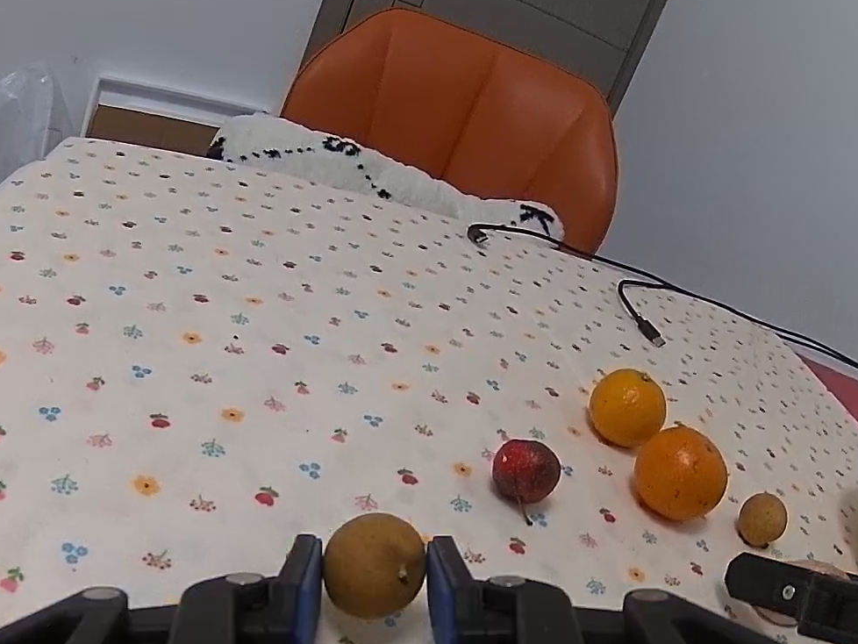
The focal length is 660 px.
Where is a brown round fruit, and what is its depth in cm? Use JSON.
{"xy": [372, 573], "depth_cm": 14.8}
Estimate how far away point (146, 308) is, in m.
0.26
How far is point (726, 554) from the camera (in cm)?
26.4
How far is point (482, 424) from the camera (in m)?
0.28
